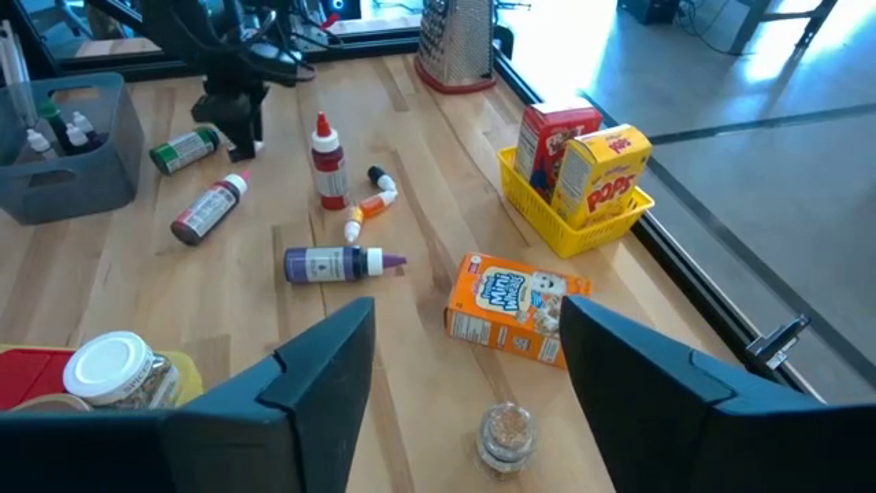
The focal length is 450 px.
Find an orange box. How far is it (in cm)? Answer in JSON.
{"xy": [507, 296], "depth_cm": 39.9}
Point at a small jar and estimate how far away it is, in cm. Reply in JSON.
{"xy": [123, 377], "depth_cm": 26.8}
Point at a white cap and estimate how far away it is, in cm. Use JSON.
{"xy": [77, 137], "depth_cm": 56.9}
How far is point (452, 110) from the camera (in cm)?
70.1
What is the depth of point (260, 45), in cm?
52.3
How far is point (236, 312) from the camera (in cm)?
42.9
